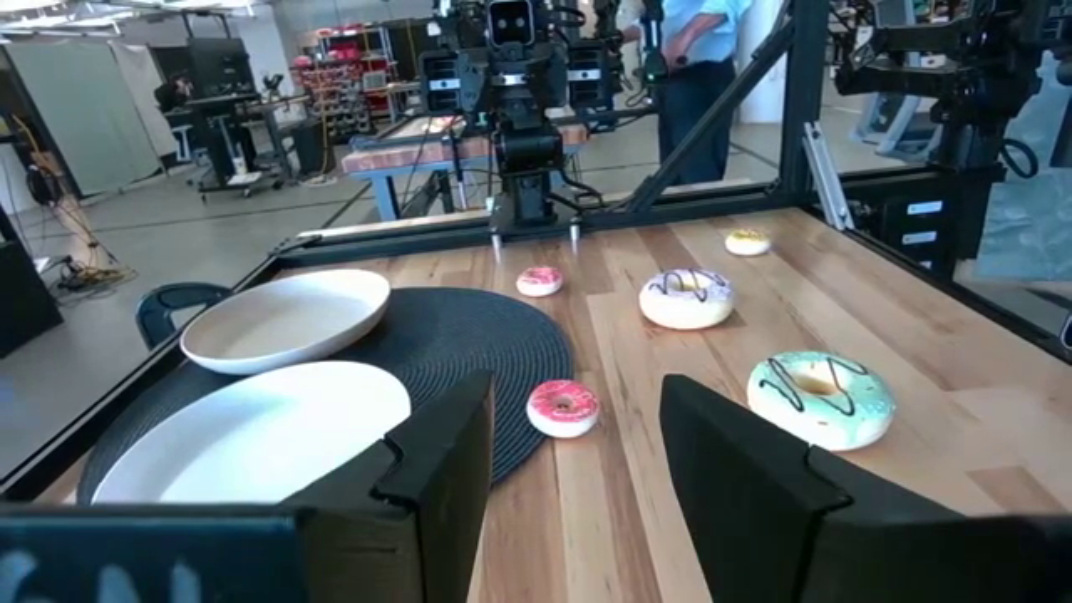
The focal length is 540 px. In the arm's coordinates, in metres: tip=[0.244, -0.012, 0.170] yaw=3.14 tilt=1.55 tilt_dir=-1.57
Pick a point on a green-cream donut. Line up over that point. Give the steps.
Green-cream donut: pixel (819, 397)
Going straight down, the gripper lands: below the image
Error right in the image ≈ 0.145 m
Error up in the image ≈ 0.194 m
Image right, in the arm's axes = (cos(yaw), sin(yaw)) = (cos(3.14), sin(3.14)) = (-1.000, 0.002)
Image up, in the arm's axes = (-sin(yaw), cos(yaw)) = (-0.002, -1.000)
Move = error right × image right + error up × image up = 0.145 × (-1.000, 0.002) + 0.194 × (-0.002, -1.000) = (-0.145, -0.194) m
Goal = tip + move = (0.244, -0.012) + (-0.145, -0.194) = (0.099, -0.206) m
Length of the move = √((-0.145)² + (-0.194)²) = 0.242 m
Already lined up (within 0.02 m)? 0.242 ≥ 0.02, so no
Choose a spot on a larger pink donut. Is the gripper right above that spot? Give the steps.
Larger pink donut: pixel (563, 417)
Going straight down, the gripper lands: below the image
Error right in the image ≈ -0.013 m
Error up in the image ≈ 0.212 m
Image right, in the arm's axes = (cos(yaw), sin(yaw)) = (cos(3.14), sin(3.14)) = (-1.000, 0.002)
Image up, in the arm's axes = (-sin(yaw), cos(yaw)) = (-0.002, -1.000)
Move = error right × image right + error up × image up = -0.013 × (-1.000, 0.002) + 0.212 × (-0.002, -1.000) = (0.013, -0.212) m
Goal = tip + move = (0.244, -0.012) + (0.013, -0.212) = (0.257, -0.224) m
Length of the move = √(0.013² + (-0.212)²) = 0.212 m
Lined up (within 0.02 m)? 0.212 ≥ 0.02, so no
